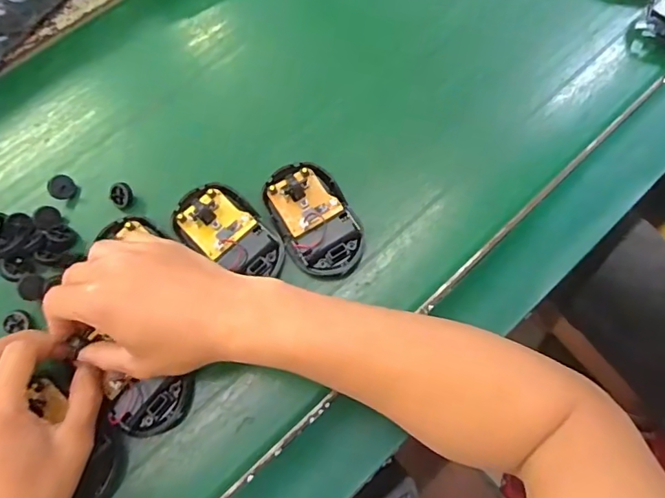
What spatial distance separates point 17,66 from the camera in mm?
464

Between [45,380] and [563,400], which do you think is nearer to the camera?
[563,400]

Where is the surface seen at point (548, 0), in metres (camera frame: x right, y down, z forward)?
(0.209, -0.240, 0.485)

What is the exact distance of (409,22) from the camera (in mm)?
502

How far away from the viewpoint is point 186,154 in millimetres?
470

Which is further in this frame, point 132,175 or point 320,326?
point 132,175

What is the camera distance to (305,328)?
1.007ft

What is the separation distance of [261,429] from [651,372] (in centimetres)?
41.4

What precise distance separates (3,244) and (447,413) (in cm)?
34.3

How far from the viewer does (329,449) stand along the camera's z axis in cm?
36.7

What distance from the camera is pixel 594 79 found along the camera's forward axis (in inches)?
18.72

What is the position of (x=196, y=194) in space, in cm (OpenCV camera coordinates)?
(-10.7, -4.4, 40.9)

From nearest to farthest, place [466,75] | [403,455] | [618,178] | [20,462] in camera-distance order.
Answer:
1. [20,462]
2. [618,178]
3. [466,75]
4. [403,455]

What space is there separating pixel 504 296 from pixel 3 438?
32.9 centimetres

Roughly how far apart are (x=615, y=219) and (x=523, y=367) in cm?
17.0

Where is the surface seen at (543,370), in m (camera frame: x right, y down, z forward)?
(0.125, 0.071, 0.314)

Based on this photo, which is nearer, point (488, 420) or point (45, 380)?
point (488, 420)

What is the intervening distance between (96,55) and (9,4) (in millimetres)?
78

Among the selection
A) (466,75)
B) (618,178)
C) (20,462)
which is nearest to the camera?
(20,462)

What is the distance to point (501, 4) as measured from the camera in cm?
48.8

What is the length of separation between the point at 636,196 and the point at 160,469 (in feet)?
1.340

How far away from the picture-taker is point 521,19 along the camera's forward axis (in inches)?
19.13

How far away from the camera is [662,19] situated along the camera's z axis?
0.457 metres
